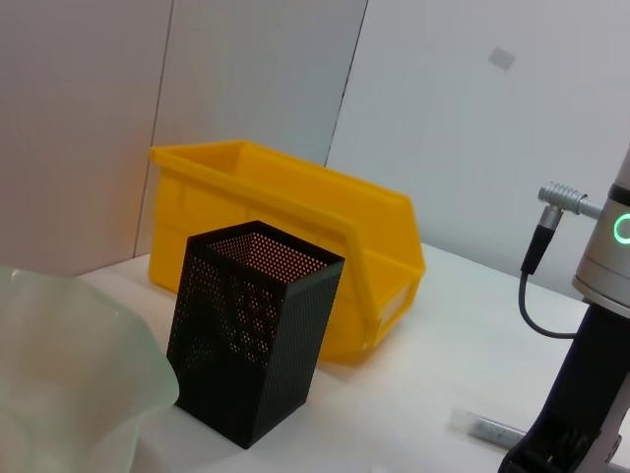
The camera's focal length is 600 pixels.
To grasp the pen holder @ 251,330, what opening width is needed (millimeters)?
99
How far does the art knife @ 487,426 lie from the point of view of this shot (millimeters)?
424
